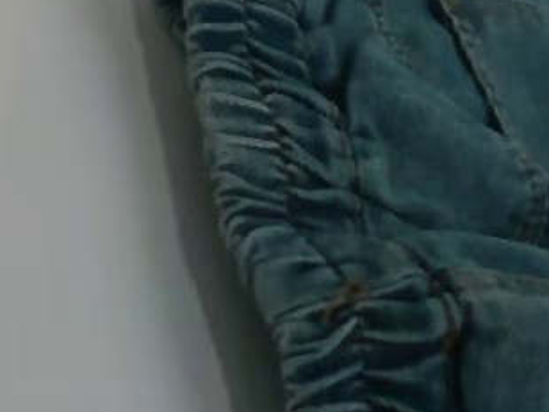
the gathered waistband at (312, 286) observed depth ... 26 cm
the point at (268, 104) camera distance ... 30 cm
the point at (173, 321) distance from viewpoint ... 26 cm
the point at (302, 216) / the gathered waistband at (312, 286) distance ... 3 cm
